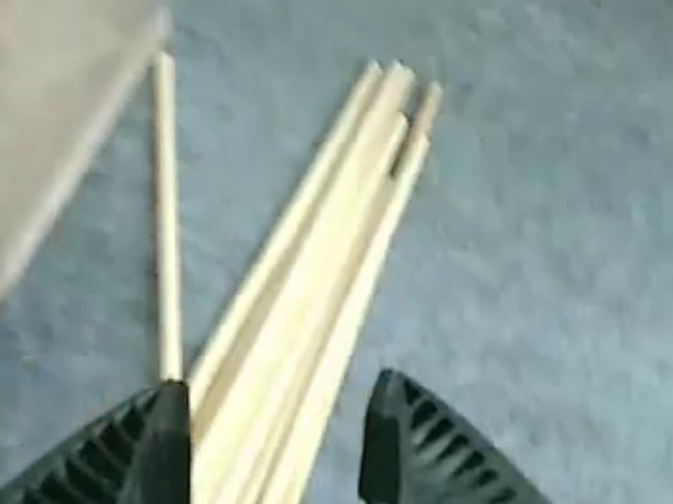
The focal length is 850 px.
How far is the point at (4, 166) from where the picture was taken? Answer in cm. Roughly 17.9 centimeters
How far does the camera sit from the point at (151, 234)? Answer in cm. Roughly 25.5 centimeters
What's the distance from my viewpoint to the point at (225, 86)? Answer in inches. Roughly 11.5 inches
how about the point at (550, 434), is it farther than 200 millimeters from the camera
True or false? True
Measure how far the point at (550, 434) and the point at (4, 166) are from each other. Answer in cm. Roughly 18.3 centimeters
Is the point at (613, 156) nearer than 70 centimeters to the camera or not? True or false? True
